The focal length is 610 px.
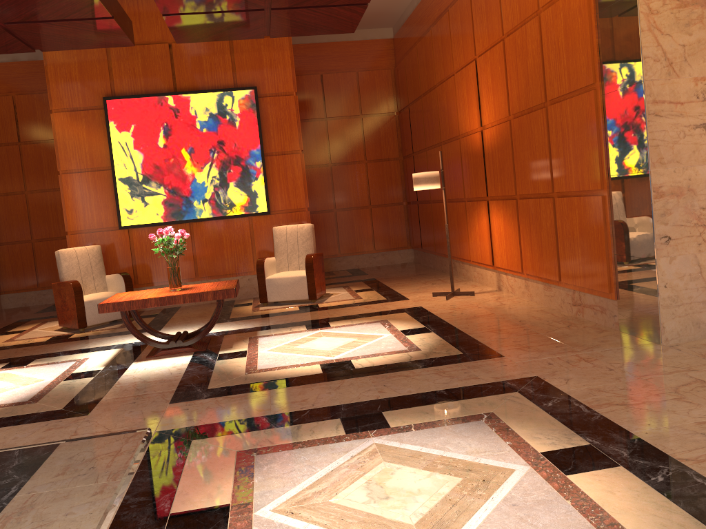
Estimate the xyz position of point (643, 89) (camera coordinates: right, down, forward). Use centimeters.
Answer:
(194, -101, 408)

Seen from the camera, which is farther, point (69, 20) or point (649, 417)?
point (69, 20)

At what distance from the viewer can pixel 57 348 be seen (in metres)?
6.20

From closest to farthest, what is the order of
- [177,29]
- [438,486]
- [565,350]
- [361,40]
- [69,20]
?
1. [438,486]
2. [565,350]
3. [69,20]
4. [177,29]
5. [361,40]

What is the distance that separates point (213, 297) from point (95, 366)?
1160mm

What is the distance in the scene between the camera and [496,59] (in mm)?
6318

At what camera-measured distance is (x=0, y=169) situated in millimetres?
9917

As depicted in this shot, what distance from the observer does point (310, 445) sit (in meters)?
3.03

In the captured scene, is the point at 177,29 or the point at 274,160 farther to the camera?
the point at 274,160

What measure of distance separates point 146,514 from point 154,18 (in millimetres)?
7144

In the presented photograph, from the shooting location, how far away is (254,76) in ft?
27.2

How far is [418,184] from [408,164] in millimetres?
3821

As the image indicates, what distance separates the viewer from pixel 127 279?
7.51 m

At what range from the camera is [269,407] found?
3.69 metres

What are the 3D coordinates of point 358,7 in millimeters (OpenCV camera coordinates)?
(64, -2530, 6631)

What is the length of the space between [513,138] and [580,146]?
1.28m

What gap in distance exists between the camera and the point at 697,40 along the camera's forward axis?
4110mm

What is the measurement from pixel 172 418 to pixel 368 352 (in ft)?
5.45

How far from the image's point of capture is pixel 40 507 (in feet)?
3.22

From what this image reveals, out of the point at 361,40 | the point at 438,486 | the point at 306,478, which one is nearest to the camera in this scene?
the point at 438,486

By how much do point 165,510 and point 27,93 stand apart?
30.8ft

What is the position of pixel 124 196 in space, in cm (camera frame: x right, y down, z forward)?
(-302, -57, 807)

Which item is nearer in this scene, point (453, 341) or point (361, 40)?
point (453, 341)
